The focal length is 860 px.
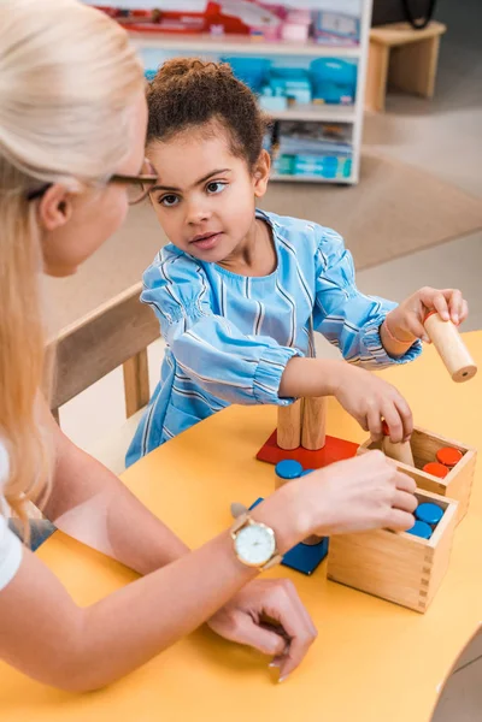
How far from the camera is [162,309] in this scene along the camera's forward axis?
143 cm

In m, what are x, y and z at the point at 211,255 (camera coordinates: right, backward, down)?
(-0.05, -1.42, -0.17)

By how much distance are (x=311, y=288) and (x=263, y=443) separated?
1.25 feet

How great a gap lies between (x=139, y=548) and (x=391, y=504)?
319 mm

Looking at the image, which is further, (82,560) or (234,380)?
(234,380)

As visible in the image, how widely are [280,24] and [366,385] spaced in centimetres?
298

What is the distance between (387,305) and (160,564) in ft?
2.26

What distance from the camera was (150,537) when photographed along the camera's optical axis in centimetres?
107

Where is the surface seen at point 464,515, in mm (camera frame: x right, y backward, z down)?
(307, -1176, 212)

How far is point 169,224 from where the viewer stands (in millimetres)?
1386

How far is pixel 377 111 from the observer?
4.75 m

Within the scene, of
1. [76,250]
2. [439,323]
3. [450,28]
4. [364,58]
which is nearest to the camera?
[76,250]

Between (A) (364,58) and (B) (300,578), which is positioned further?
(A) (364,58)

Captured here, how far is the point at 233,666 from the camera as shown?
37.9 inches

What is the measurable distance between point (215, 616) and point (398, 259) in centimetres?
261

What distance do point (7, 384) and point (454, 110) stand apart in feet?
14.0

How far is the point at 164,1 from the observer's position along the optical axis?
385cm

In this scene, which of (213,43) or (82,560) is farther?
(213,43)

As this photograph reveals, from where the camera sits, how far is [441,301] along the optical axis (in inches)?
51.2

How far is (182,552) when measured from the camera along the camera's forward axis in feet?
3.51

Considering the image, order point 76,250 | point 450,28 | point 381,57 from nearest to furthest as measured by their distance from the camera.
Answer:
1. point 76,250
2. point 381,57
3. point 450,28

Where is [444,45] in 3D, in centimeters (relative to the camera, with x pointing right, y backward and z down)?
(133, -561, -207)

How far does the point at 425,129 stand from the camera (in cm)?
448
